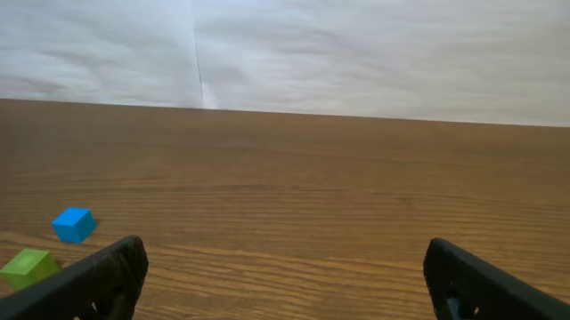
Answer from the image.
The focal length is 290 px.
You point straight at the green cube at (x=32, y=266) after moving 22.9 cm to the left and 13.2 cm down.
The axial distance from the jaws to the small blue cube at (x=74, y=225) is 16.3 cm.
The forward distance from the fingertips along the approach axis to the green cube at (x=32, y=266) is 10.8 cm.
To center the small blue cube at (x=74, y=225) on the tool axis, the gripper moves 22.6 cm to the left and 13.1 cm down.
